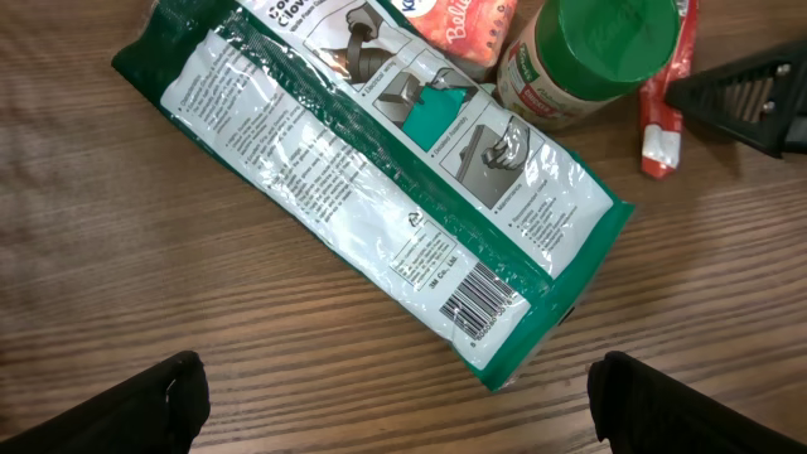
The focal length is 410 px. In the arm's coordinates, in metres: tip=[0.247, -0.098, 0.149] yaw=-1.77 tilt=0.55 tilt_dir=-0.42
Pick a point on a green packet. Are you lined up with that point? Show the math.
Green packet: at (469, 215)
Where the gripper would land: (367, 301)
Gap right in the image ~ 0.053 m
Gap up in the image ~ 0.050 m
Image right, in the arm's axes = (cos(yaw), sin(yaw)) = (cos(-1.77), sin(-1.77)) = (-0.198, -0.980)
Image up, in the arm's axes = (-sin(yaw), cos(yaw)) = (0.980, -0.198)
Move = gap right * image right + gap up * image up = 0.053 * (-0.198, -0.980) + 0.050 * (0.980, -0.198) = (0.039, -0.062) m
Goal = tip + move = (0.247, -0.098) + (0.039, -0.062) = (0.286, -0.160) m
Distance to move = sqrt(0.039**2 + (-0.062)**2) = 0.073 m
Lined up (within 0.02 m)? 0.073 >= 0.02, so no
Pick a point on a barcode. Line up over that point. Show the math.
Barcode: at (483, 295)
Where the gripper would land: (367, 301)
Gap right in the image ~ 0.064 m
Gap up in the image ~ 0.007 m
Image right, in the arm's axes = (cos(yaw), sin(yaw)) = (cos(-1.77), sin(-1.77)) = (-0.198, -0.980)
Image up, in the arm's axes = (-sin(yaw), cos(yaw)) = (0.980, -0.198)
Move = gap right * image right + gap up * image up = 0.064 * (-0.198, -0.980) + 0.007 * (0.980, -0.198) = (-0.006, -0.064) m
Goal = tip + move = (0.247, -0.098) + (-0.006, -0.064) = (0.241, -0.162) m
Distance to move = sqrt((-0.006)**2 + (-0.064)**2) = 0.064 m
Already lined up (within 0.02 m)? 0.064 >= 0.02, so no
